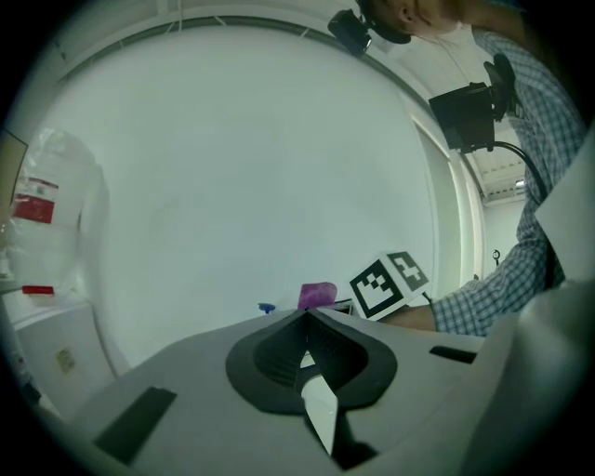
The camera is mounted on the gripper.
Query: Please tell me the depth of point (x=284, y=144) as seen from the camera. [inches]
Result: 15.9in.
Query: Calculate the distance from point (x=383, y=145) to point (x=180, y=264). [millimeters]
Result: 935mm.
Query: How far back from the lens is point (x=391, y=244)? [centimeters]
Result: 51.9cm.
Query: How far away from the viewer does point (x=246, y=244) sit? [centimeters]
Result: 35.1cm.
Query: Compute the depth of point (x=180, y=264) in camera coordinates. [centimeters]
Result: 28.9cm.
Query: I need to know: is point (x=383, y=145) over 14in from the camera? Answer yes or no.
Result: Yes.
